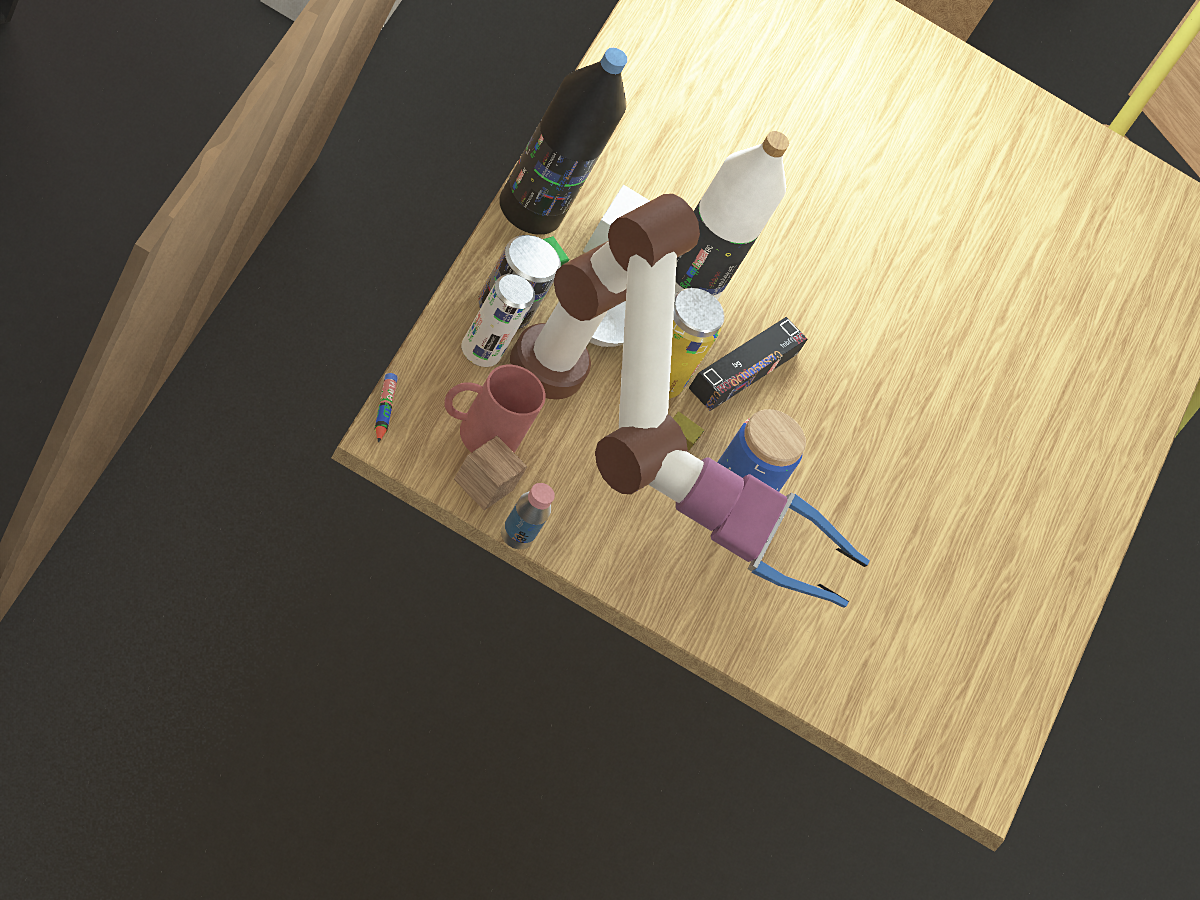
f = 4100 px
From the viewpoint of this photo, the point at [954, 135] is 572 cm away.
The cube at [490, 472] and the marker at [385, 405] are 16 cm apart.
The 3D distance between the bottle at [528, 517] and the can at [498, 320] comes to 27 cm.
